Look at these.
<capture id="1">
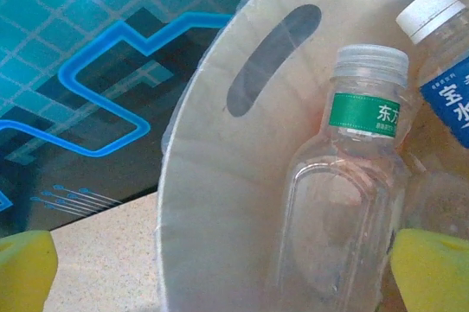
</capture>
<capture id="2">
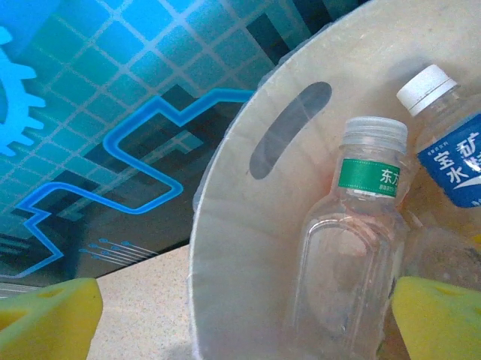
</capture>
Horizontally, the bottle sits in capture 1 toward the right.
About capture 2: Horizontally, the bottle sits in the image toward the right.
